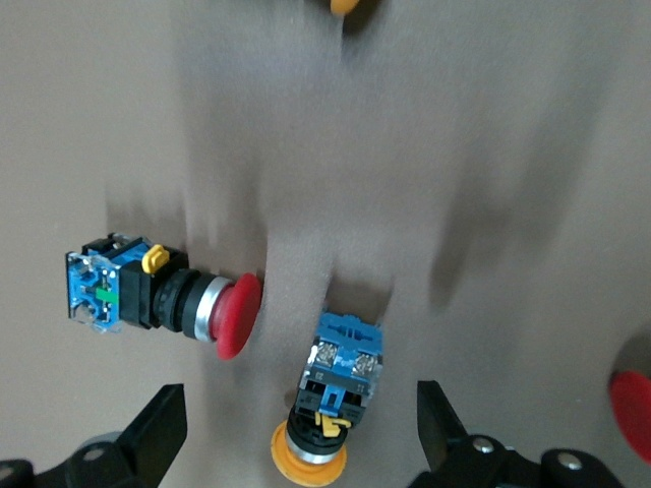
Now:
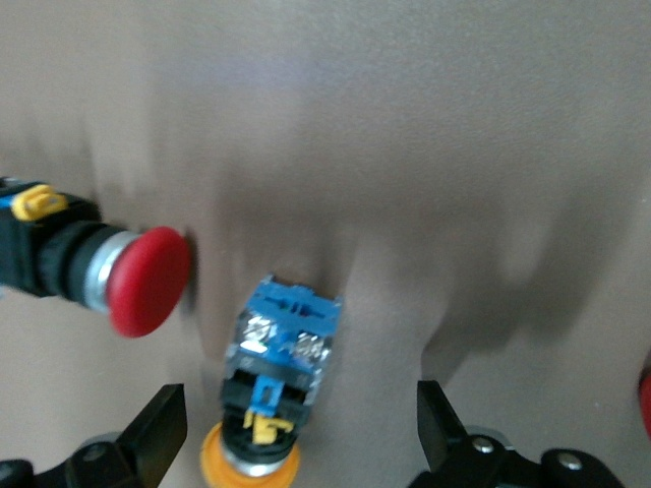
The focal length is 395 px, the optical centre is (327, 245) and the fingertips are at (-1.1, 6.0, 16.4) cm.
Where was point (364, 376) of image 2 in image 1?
[396, 383]
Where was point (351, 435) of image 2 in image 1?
[384, 431]
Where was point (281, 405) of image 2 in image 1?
[342, 407]
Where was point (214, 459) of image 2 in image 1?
[282, 452]
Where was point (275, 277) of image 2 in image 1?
[329, 307]
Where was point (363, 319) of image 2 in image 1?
[397, 338]
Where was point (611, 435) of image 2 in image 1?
[590, 428]
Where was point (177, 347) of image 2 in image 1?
[250, 362]
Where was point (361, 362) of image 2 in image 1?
[394, 372]
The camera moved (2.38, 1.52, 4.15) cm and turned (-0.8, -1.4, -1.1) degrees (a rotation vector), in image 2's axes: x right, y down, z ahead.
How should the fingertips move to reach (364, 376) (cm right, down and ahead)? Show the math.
Same point in image 1: (396, 383)
Lens distortion: small
With the camera's turn undone = (396, 383) rotated by (0.8, 1.4, 1.1) degrees = (403, 379)
Disparity in x = 403 - 364 = 39 px
Pixels from centre = 403 - 327 = 76 px
Depth = (focal length × move right - pixels from centre × move ahead) / disparity = (395 × 2.38 - 76 × 4.15) / 39 = (940.1 - 315.4) / 39 = 624.7 / 39 = 16.0 cm
Right of the camera = (x - centre x) × depth / focal length = (364 - 327) × 16.0 / 395 = 1.5 cm
Down from the camera = (y - centre y) × depth / focal length = (376 - 245) × 16.0 / 395 = 5.3 cm
Offset = (right, down, depth) - fingertips = (1.5, 5.3, 16.0) - (-1.1, 6.0, 16.4) = (2.6, -0.7, -0.4) cm
Would closing now pinch that exact spot? maybe
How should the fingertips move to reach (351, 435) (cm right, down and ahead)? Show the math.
Same point in image 1: (384, 431)
Lens distortion: small
With the camera's turn undone = (384, 431) rotated by (0.8, 1.4, 1.1) degrees = (390, 426)
Disparity in x = 390 - 351 = 39 px
Pixels from centre = 390 - 327 = 63 px
Depth = (focal length × move right - pixels from centre × move ahead) / disparity = (395 × 2.38 - 63 × 4.15) / 39 = (940.1 - 261.45) / 39 = 678.65 / 39 = 17.4 cm
Right of the camera = (x - centre x) × depth / focal length = (351 - 327) × 17.4 / 395 = 1.1 cm
Down from the camera = (y - centre y) × depth / focal length = (435 - 245) × 17.4 / 395 = 8.4 cm
Offset = (right, down, depth) - fingertips = (1.1, 8.4, 17.4) - (-1.1, 6.0, 16.4) = (2.2, 2.4, 1.0) cm
Would closing now pinch that exact spot? no
